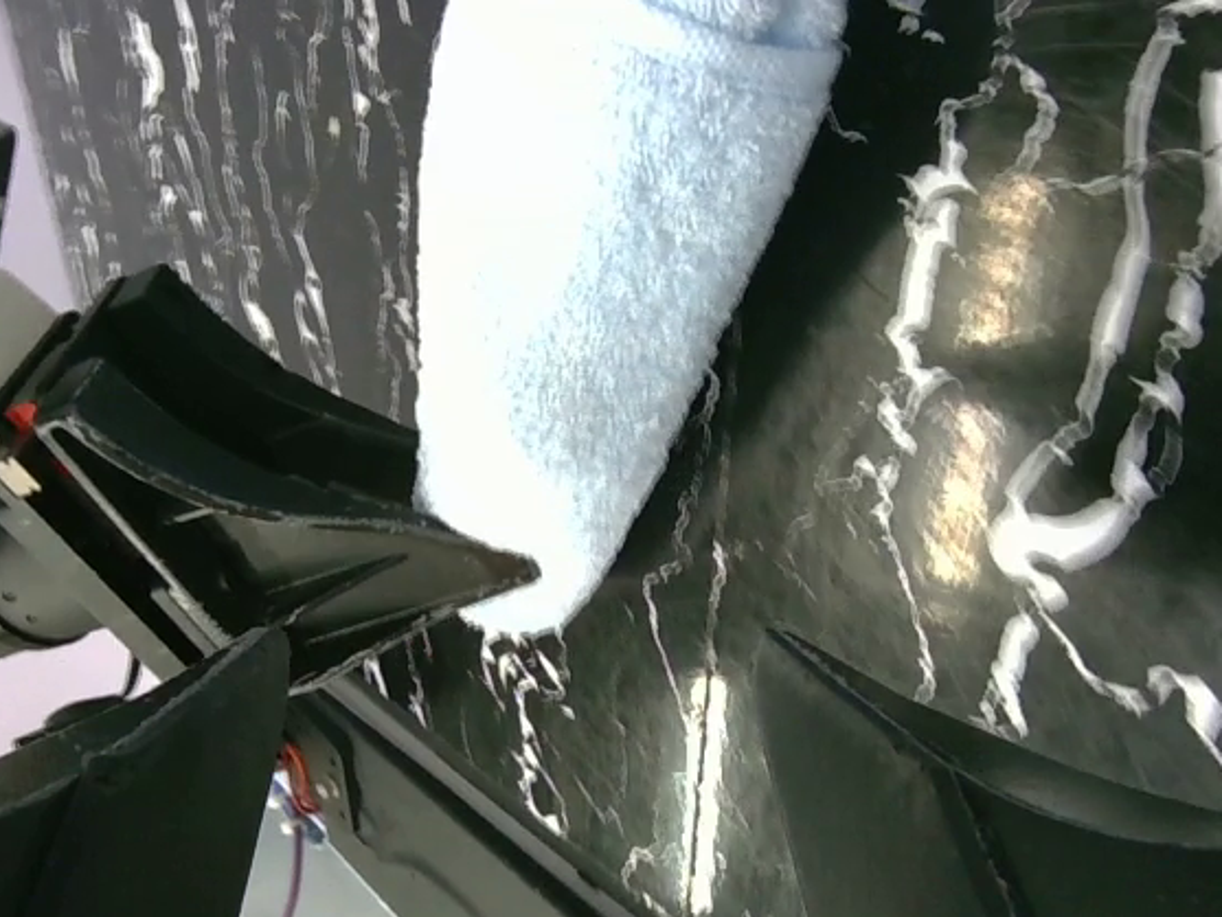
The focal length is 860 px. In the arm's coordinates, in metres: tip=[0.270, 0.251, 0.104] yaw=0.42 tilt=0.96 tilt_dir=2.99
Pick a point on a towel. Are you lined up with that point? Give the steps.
Towel: at (615, 143)
Where the gripper would land if lowered vertically: (822, 513)
Gap right in the picture ≈ -0.016 m
Gap up in the picture ≈ 0.080 m
Picture right, in the arm's axes = (cos(yaw), sin(yaw)) = (cos(0.42), sin(0.42)) = (0.913, 0.408)
Picture up, in the arm's axes = (-sin(yaw), cos(yaw)) = (-0.408, 0.913)
Move = gap right · picture right + gap up · picture up = -0.016 · (0.913, 0.408) + 0.080 · (-0.408, 0.913) = (-0.047, 0.067) m
Goal = tip + move = (0.270, 0.251) + (-0.047, 0.067) = (0.223, 0.318) m
Distance to move = √((-0.047)² + 0.067²) = 0.082 m
Lined up (within 0.02 m)? 0.082 ≥ 0.02, so no
